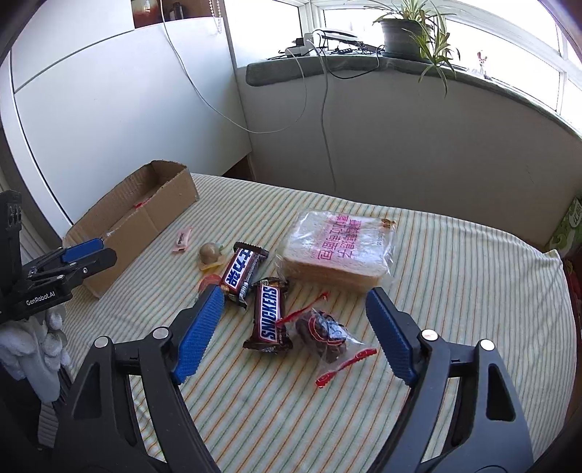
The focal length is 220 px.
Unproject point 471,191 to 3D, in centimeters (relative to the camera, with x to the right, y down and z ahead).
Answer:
(50.8, -10.9, 47.7)

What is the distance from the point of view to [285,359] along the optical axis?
172 mm

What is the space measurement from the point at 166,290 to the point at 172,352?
213mm

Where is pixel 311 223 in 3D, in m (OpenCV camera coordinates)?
(0.021, -0.007, 0.241)

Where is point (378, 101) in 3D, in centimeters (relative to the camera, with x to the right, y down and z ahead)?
(21.5, -31.9, 46.4)

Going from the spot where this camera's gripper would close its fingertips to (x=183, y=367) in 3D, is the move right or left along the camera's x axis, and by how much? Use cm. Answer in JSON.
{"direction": "left", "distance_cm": 3.8}

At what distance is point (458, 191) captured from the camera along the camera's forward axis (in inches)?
19.70

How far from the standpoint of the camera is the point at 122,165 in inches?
14.83

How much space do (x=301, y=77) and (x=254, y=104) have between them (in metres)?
0.195

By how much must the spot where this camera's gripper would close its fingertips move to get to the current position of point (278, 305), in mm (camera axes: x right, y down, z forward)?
(-13, 32, 66)

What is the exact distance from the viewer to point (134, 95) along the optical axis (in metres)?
0.339

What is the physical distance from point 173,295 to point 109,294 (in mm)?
125

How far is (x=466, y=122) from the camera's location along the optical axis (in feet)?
1.241

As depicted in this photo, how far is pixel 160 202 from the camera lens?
11.55 inches

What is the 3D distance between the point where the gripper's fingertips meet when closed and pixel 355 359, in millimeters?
88

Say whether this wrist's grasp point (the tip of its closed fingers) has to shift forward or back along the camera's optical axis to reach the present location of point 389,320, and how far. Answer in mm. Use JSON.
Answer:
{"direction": "back", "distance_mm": 51}

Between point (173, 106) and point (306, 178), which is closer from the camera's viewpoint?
point (173, 106)

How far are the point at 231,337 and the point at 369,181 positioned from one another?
0.579 m

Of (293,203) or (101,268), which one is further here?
(293,203)

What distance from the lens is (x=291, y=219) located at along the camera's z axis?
0.974ft

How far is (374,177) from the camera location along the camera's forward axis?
612 millimetres

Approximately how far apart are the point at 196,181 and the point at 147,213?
15.3 cm

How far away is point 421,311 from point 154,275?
318mm

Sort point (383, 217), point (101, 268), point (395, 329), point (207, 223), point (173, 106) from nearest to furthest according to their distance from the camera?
point (395, 329) < point (101, 268) < point (383, 217) < point (207, 223) < point (173, 106)

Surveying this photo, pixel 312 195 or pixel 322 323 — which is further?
pixel 312 195

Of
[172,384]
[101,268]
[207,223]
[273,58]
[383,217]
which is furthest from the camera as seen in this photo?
[273,58]

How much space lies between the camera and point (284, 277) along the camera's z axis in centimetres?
23.3
